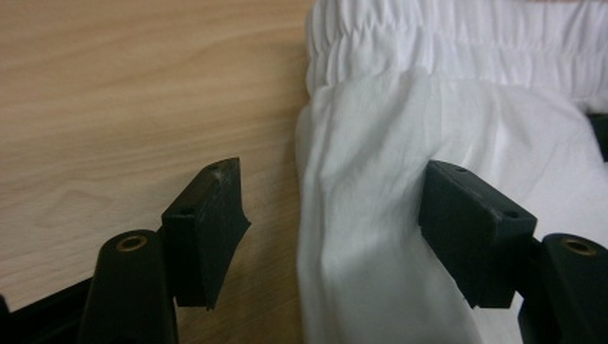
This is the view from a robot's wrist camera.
How distant is the waistband at pixel x=459, y=43 from the white garment at pixel x=443, y=144 (centimeters)? Reply in plain English.
=> About 6.0 centimeters, straight-line.
What distance separates the white garment at pixel x=443, y=144 from the camera (centimeters)? Reply in plain English.
=> It's roughly 11.0 centimeters from the lens.
how much further is the waistband at pixel x=459, y=43 than the surface at x=278, y=318 from the cam
Use centimeters. Reply in plain English.
=> The waistband at pixel x=459, y=43 is farther by 3.8 centimeters.
Who's farther from the camera here, the surface at x=354, y=175 or the surface at x=112, y=240? Reply in plain English.
=> Probably the surface at x=354, y=175.
Measure how far the surface at x=422, y=126 and the surface at x=278, y=16 are from each other. Use centimeters. Reply in plain English.
=> Roughly 10.9 centimeters.
Where along the depth axis is the surface at x=300, y=297, counting from the camera (centimeters)? Reply in plain English.
=> 9.4 centimeters from the camera.
14 centimeters: is the surface at x=422, y=126 farther than that from the camera?
=> Nope
The surface at x=112, y=240 is how far from the surface at x=278, y=318 (centimeters)? Reply in plain English.
=> Looks like 5.9 centimeters.
